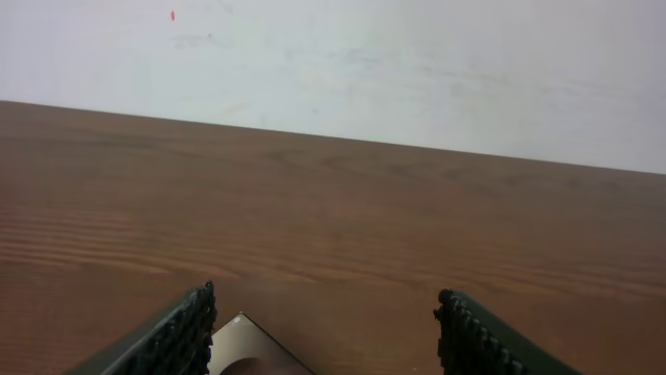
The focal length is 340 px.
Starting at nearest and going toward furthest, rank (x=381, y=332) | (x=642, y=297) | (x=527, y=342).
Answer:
(x=527, y=342) → (x=381, y=332) → (x=642, y=297)

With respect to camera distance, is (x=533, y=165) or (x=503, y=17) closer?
(x=503, y=17)

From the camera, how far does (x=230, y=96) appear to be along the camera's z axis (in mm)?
572

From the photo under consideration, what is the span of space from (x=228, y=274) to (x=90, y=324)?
10.7 centimetres

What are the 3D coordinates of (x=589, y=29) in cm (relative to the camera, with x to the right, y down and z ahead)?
(42.4, -26.4, 55.9)

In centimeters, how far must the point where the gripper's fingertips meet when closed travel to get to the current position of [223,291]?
23.0

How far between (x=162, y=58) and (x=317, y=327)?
0.486 m

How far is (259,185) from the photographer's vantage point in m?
0.447

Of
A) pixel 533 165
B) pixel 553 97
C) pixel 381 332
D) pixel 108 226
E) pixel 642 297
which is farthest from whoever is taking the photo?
pixel 533 165

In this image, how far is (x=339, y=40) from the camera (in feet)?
1.770

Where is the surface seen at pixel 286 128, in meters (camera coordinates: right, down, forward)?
(-0.088, -0.107, 0.609)

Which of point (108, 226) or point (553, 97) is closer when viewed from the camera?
point (108, 226)

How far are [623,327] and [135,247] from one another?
1.584ft

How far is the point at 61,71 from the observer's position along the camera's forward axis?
533 mm

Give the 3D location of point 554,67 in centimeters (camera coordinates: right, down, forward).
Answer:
(38.3, -21.2, 58.7)

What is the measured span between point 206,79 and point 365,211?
0.349m

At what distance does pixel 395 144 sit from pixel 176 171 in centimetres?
38.4

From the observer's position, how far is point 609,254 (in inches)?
17.12

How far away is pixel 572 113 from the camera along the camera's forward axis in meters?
0.637

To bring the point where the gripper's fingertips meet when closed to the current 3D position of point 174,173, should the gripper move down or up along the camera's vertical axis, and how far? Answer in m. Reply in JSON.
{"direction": "up", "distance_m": 0.053}

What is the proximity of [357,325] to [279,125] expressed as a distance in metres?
0.411

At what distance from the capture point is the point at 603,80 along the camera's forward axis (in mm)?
607

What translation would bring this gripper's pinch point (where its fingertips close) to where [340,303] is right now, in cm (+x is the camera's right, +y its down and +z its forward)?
(0.6, 7.0, 20.9)

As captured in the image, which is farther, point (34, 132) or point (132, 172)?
point (34, 132)

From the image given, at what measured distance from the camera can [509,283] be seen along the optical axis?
0.359 meters

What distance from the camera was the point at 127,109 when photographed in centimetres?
57.1

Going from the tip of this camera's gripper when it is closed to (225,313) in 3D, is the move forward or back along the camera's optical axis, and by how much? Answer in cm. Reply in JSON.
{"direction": "forward", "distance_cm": 18.2}
